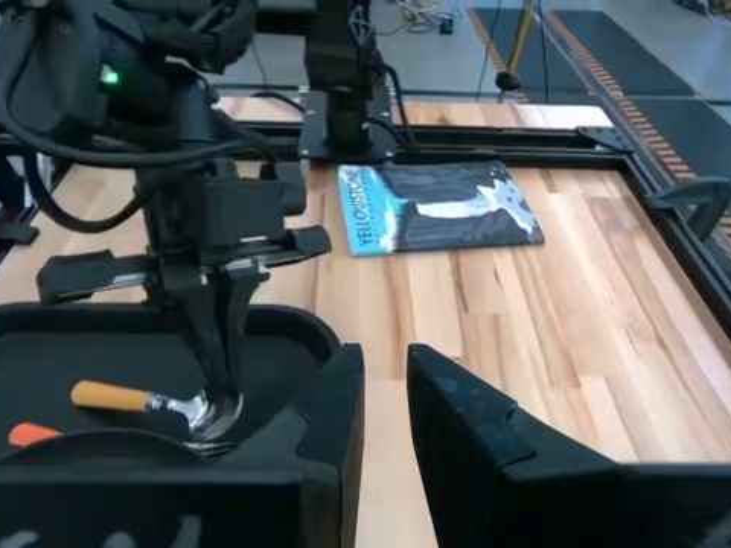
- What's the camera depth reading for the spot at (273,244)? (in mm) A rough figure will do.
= 330
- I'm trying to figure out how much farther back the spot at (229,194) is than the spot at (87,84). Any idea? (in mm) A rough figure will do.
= 45
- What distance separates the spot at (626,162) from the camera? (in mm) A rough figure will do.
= 673
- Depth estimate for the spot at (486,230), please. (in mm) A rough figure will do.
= 566
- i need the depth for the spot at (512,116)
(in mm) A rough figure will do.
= 769
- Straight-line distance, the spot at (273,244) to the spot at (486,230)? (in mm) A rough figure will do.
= 310
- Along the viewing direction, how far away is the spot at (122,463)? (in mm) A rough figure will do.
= 354
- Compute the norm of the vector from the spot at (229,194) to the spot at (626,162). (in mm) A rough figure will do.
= 595
